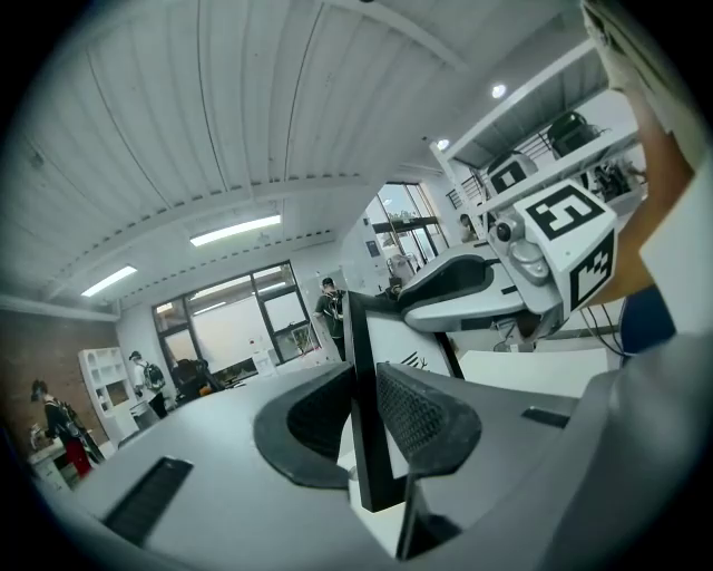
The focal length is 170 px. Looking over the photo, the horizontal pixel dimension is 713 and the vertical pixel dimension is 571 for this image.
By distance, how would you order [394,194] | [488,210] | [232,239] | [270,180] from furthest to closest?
1. [394,194]
2. [232,239]
3. [270,180]
4. [488,210]

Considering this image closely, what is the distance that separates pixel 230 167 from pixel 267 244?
2303 mm

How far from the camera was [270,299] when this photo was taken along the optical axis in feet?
11.77

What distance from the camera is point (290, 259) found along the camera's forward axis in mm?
3770

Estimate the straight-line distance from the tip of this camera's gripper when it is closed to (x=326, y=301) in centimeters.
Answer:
270.7

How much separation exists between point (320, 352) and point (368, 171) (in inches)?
139.83

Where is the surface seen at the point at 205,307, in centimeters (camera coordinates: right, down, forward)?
(-347.9, 53.5, 298.1)

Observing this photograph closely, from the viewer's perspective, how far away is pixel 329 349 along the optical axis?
3380 mm

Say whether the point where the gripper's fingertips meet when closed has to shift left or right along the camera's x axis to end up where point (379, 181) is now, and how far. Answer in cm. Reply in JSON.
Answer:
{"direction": "right", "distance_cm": 28.9}

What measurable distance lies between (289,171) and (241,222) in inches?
34.55

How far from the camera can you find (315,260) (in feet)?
13.13

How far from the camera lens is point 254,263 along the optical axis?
3.43 meters

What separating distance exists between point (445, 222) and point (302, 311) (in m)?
6.51

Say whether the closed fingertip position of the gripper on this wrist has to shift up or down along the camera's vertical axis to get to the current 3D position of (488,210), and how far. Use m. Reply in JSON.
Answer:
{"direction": "up", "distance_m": 0.506}

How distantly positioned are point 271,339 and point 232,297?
4.321 ft

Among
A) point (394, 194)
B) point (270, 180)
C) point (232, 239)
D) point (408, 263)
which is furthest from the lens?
point (394, 194)

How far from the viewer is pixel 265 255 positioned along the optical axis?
139.54 inches

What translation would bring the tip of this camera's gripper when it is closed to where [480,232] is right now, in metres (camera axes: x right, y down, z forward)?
(0.742, -0.372, 0.788)

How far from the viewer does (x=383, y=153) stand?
202.0cm

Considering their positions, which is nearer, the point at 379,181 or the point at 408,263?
the point at 379,181

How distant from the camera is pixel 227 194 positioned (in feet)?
5.15

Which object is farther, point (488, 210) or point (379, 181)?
point (379, 181)

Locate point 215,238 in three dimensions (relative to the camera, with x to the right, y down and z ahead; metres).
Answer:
(-1.850, -0.581, 1.724)

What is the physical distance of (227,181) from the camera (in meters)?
1.45

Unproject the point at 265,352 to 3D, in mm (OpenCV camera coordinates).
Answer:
(-1768, 1300, 2774)

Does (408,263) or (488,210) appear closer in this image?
(488,210)

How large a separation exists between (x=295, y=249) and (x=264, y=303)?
1.47 m
